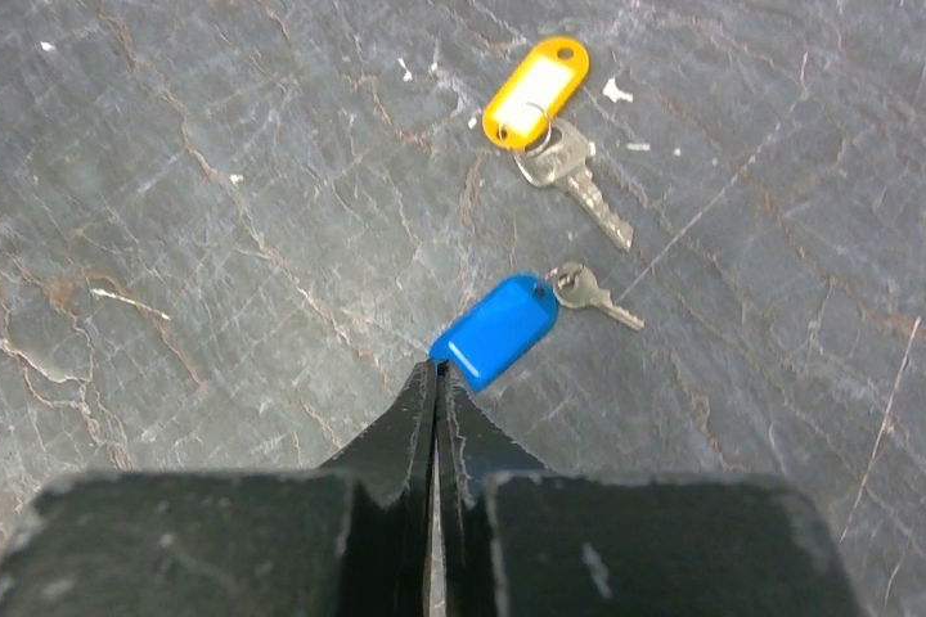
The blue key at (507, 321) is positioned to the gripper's right.
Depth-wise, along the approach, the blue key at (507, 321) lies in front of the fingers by 30 mm.
